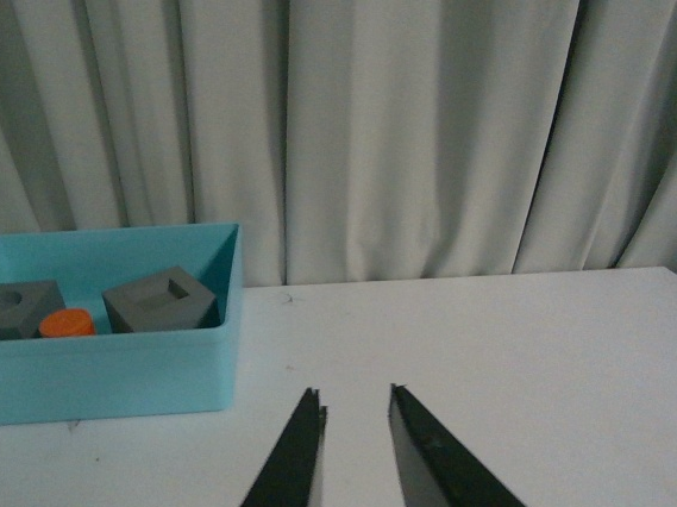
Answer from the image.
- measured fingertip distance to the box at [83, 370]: 0.377 m
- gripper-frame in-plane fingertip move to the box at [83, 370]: left: 0.198 m, down: 0.201 m
